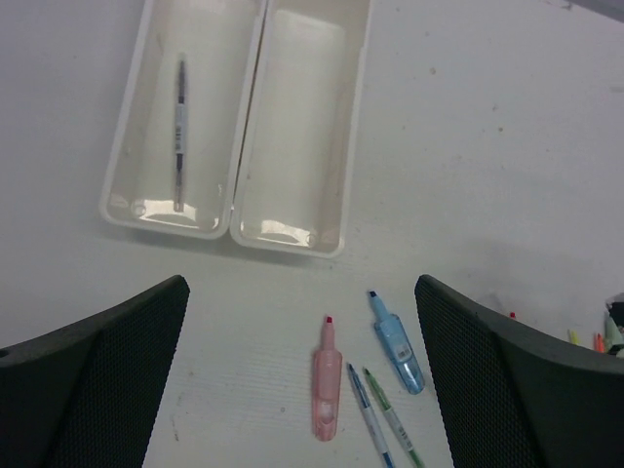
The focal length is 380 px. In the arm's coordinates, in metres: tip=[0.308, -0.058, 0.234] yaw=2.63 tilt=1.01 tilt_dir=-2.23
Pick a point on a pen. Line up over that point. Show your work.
Pen: at (361, 392)
Going straight down, the gripper lands at: (251, 297)
Error right in the image ≈ 0.111 m
Error up in the image ≈ -0.093 m
Image right, in the arm's axes = (cos(yaw), sin(yaw)) = (cos(2.63), sin(2.63)) = (-0.872, 0.490)
Image up, in the arm's axes = (-sin(yaw), cos(yaw)) = (-0.490, -0.872)
Move = error right × image right + error up × image up = 0.111 × (-0.872, 0.490) + (-0.093) × (-0.490, -0.872) = (-0.051, 0.135) m
Target = tip + move = (0.308, -0.058) + (-0.051, 0.135) = (0.257, 0.077) m
Length of the move = √((-0.051)² + 0.135²) = 0.144 m
Lined up before the move (within 0.02 m)? 0.144 ≥ 0.02, so no
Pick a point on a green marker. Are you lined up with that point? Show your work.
Green marker: at (388, 411)
Going straight down, the gripper lands at: (251, 297)
Error right in the image ≈ 0.141 m
Error up in the image ≈ -0.114 m
Image right, in the arm's axes = (cos(yaw), sin(yaw)) = (cos(2.63), sin(2.63)) = (-0.872, 0.490)
Image up, in the arm's axes = (-sin(yaw), cos(yaw)) = (-0.490, -0.872)
Move = error right × image right + error up × image up = 0.141 × (-0.872, 0.490) + (-0.114) × (-0.490, -0.872) = (-0.067, 0.168) m
Target = tip + move = (0.308, -0.058) + (-0.067, 0.168) = (0.241, 0.110) m
Length of the move = √((-0.067)² + 0.168²) = 0.181 m
Lined up (within 0.02 m)? 0.181 ≥ 0.02, so no
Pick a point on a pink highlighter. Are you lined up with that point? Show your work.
Pink highlighter: at (328, 358)
Going straight down, the gripper lands at: (251, 297)
Error right in the image ≈ 0.074 m
Error up in the image ≈ -0.057 m
Image right, in the arm's axes = (cos(yaw), sin(yaw)) = (cos(2.63), sin(2.63)) = (-0.872, 0.490)
Image up, in the arm's axes = (-sin(yaw), cos(yaw)) = (-0.490, -0.872)
Move = error right × image right + error up × image up = 0.074 × (-0.872, 0.490) + (-0.057) × (-0.490, -0.872) = (-0.037, 0.086) m
Target = tip + move = (0.308, -0.058) + (-0.037, 0.086) = (0.271, 0.028) m
Length of the move = √((-0.037)² + 0.086²) = 0.094 m
Lined up (within 0.02 m)? 0.094 ≥ 0.02, so no
